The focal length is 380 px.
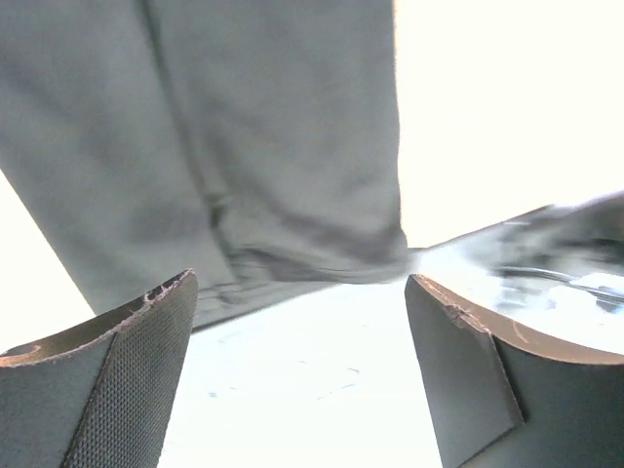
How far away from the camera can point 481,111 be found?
23.6 cm

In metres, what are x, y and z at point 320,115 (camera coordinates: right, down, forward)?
(0.004, -0.068, 0.217)

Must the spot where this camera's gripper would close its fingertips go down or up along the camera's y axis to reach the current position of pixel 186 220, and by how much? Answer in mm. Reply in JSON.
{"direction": "up", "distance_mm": 27}

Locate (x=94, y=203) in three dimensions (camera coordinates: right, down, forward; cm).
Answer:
(-12.2, -1.8, 21.2)

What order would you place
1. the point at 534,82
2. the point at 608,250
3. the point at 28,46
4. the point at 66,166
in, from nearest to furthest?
the point at 28,46 < the point at 66,166 < the point at 534,82 < the point at 608,250

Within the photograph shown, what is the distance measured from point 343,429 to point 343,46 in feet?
1.018

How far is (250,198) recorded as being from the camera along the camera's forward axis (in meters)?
0.230

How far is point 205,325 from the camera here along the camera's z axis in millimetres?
263

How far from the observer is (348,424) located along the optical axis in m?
0.342

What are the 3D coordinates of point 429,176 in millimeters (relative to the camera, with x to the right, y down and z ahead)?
(76, -38, 248)

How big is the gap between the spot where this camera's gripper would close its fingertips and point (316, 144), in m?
0.104

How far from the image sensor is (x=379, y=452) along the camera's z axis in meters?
0.372

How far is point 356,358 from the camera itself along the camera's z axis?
0.306 metres

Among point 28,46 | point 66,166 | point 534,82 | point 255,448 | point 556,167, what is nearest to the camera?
point 28,46

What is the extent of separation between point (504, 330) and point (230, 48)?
17.9 cm

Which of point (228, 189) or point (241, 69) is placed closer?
point (241, 69)

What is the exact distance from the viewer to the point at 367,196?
0.245 metres

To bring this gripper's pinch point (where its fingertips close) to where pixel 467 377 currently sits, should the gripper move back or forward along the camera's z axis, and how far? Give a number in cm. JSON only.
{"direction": "back", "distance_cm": 5.4}

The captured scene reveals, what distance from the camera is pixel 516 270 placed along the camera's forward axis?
0.951ft

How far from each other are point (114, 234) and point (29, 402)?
0.591 feet

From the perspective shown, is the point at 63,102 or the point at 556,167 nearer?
the point at 63,102

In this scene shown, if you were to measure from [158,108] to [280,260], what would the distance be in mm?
115

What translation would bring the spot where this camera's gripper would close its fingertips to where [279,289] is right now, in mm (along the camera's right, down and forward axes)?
(-20, 18, 113)

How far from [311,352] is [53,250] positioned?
185mm

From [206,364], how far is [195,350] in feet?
0.050

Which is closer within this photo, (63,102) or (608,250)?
(63,102)

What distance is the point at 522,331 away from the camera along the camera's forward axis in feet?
0.294
